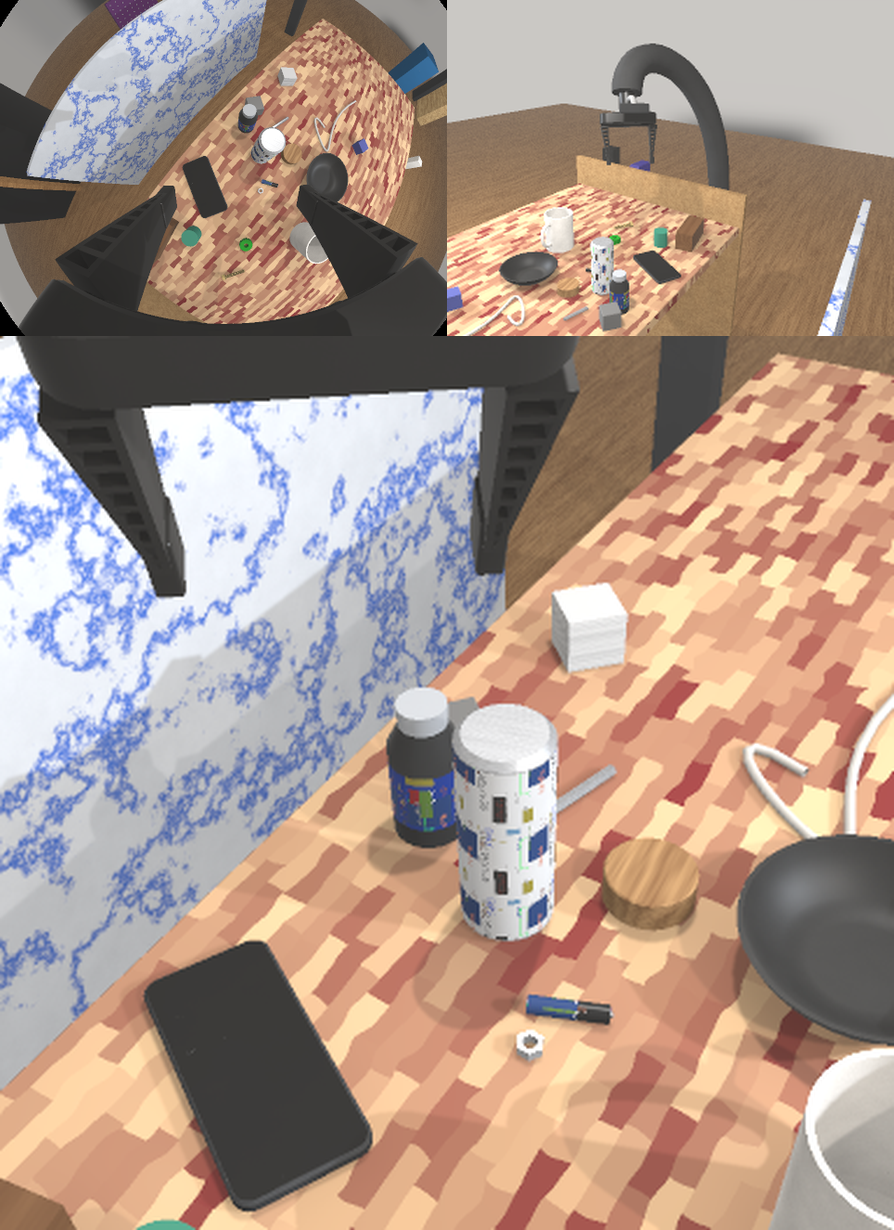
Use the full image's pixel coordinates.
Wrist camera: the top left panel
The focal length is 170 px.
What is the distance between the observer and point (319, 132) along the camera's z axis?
42.5cm

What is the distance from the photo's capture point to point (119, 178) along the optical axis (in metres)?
0.82

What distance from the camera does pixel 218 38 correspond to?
0.66 meters

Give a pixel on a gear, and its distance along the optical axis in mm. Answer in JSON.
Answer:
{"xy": [246, 247], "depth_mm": 387}

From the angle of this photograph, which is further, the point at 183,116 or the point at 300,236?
the point at 183,116

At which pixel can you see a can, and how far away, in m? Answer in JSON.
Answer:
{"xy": [268, 144], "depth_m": 0.292}

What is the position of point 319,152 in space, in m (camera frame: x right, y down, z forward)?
(0.274, -0.043, 0.418)

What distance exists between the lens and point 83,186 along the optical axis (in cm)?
110.4

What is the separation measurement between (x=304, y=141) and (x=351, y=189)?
0.22 meters

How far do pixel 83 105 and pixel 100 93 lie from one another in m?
0.07

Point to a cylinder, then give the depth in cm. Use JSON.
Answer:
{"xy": [191, 236], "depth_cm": 36.4}

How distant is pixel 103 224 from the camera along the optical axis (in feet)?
3.48

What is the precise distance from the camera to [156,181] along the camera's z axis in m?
1.08

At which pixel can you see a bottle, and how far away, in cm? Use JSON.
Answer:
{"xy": [248, 118], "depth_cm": 35.3}

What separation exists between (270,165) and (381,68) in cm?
83.2

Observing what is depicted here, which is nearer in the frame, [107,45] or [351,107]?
[107,45]

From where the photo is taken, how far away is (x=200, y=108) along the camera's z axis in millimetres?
1090

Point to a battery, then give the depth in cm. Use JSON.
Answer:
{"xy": [269, 183], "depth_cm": 40.6}

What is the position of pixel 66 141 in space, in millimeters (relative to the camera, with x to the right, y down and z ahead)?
(-535, -85, 379)

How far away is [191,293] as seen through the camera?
389 millimetres

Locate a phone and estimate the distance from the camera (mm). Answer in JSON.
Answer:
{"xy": [204, 186], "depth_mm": 415}

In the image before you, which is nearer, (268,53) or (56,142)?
(56,142)

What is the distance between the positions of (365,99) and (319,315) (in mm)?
727
